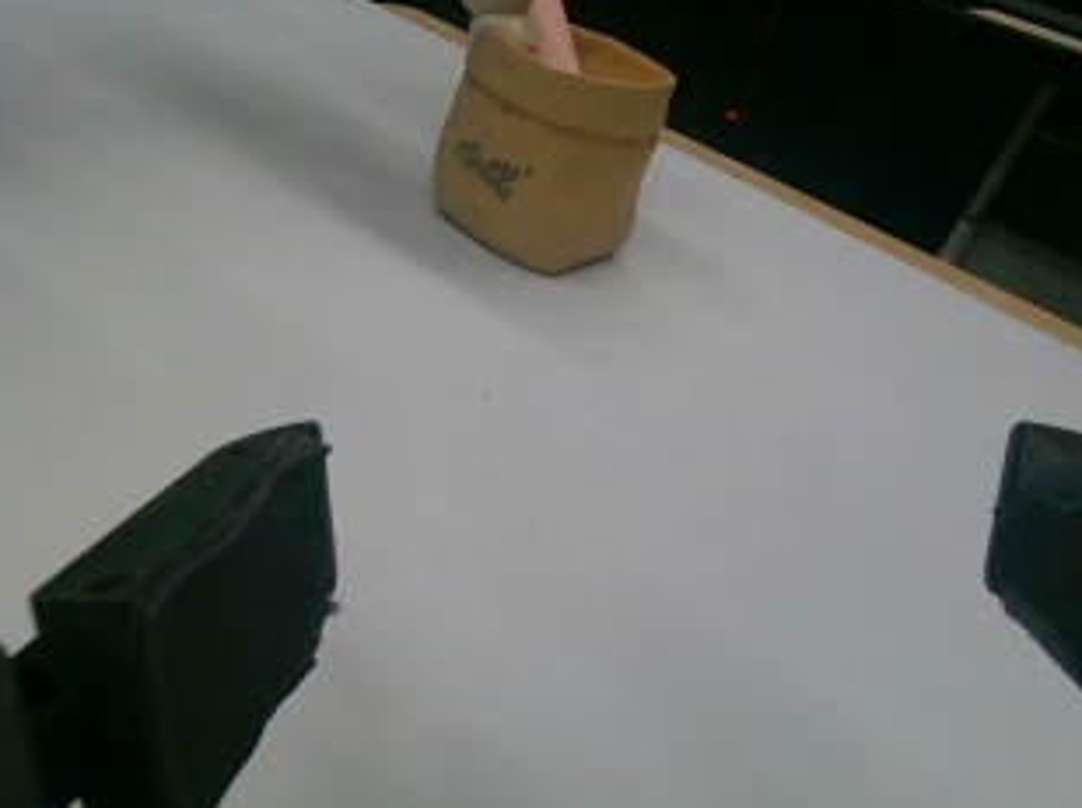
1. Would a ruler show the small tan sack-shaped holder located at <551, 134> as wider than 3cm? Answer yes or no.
yes
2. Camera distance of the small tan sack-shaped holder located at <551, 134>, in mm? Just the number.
268
